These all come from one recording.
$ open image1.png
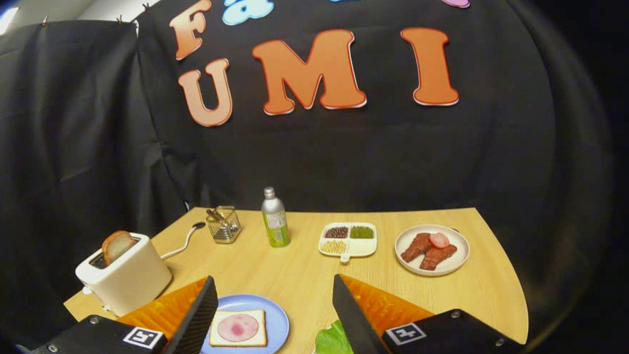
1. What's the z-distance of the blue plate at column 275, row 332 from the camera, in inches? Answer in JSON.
{"result_in": 13.4}
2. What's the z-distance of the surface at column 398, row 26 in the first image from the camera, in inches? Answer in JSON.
{"result_in": 22.6}
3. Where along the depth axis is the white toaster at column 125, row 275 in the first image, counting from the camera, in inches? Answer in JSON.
{"result_in": 13.2}
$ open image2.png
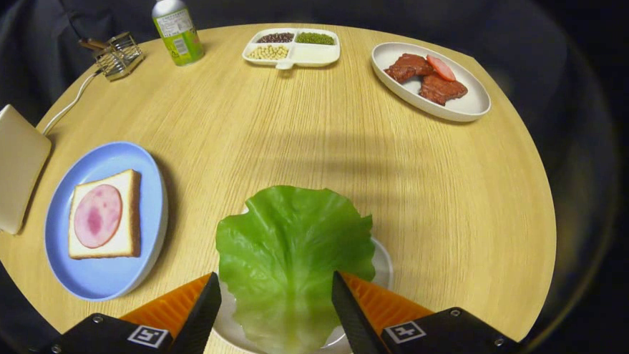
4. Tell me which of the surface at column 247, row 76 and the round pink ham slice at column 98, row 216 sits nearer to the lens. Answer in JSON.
{"result": "round pink ham slice at column 98, row 216"}
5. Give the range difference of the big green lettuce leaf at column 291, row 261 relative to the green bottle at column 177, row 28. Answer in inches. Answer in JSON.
{"result_in": -5.1}
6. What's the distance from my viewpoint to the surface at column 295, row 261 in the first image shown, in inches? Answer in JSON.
{"result_in": 22.9}
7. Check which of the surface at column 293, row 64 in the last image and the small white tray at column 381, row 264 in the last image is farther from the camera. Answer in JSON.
{"result": "surface at column 293, row 64 in the last image"}
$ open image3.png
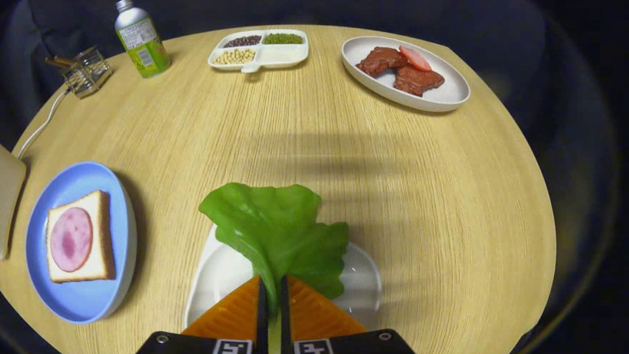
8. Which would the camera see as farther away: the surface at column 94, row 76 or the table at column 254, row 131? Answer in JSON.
{"result": "surface at column 94, row 76"}
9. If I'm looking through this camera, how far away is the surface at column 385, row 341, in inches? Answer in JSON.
{"result_in": 2.5}
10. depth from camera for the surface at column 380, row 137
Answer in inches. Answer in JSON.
{"result_in": 9.7}
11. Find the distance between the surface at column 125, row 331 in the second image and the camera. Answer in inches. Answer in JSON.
{"result_in": 1.9}
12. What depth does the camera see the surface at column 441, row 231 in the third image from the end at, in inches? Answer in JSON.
{"result_in": 23.1}
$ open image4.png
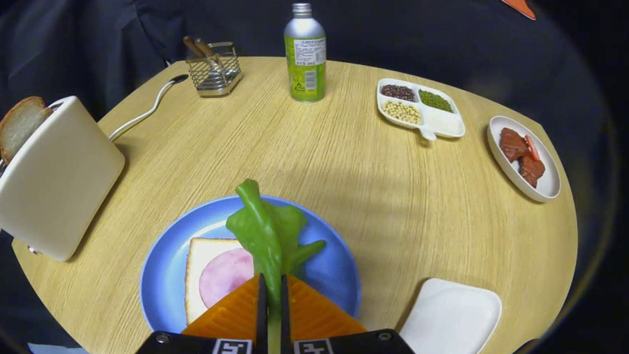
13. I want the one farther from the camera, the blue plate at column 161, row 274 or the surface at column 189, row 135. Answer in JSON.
{"result": "surface at column 189, row 135"}
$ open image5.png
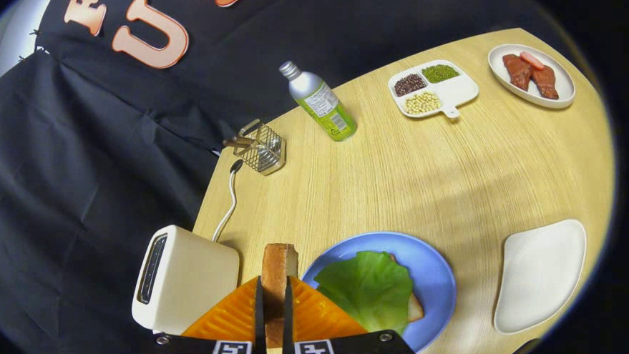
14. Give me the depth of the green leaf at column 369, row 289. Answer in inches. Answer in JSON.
{"result_in": 9.0}
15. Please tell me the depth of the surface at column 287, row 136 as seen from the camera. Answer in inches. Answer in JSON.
{"result_in": 23.6}
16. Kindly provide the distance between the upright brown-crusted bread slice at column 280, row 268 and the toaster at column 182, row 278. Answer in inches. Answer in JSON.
{"result_in": 10.2}
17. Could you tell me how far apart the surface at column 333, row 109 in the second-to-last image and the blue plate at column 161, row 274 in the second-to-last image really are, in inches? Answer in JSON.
{"result_in": 14.5}
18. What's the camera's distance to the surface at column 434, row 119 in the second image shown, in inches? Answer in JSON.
{"result_in": 11.1}
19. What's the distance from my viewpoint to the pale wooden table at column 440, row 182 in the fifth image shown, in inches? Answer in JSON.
{"result_in": 11.4}
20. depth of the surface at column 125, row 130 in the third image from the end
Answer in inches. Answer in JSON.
{"result_in": 9.6}
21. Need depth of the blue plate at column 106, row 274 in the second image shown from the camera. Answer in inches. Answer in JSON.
{"result_in": 5.8}
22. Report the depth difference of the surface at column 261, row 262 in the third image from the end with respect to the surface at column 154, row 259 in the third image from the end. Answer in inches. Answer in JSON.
{"result_in": -1.1}
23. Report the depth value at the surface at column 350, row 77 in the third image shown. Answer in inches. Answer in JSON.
{"result_in": 12.0}
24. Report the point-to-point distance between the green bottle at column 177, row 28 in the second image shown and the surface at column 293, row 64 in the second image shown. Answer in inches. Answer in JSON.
{"result_in": 8.5}
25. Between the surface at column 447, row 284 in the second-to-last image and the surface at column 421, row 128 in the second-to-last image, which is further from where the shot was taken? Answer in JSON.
{"result": "surface at column 421, row 128 in the second-to-last image"}
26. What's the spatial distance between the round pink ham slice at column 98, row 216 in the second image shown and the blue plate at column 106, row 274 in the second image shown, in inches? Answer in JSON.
{"result_in": 2.9}
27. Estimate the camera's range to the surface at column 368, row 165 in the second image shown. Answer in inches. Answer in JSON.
{"result_in": 9.5}
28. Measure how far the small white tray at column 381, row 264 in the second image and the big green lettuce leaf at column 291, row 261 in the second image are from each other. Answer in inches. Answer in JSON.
{"result_in": 3.5}
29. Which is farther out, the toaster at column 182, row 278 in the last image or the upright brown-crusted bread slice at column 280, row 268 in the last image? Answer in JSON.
{"result": "toaster"}
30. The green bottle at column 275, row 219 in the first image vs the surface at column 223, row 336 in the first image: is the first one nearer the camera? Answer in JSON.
{"result": false}
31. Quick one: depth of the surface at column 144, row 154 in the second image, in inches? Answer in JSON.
{"result_in": 7.7}
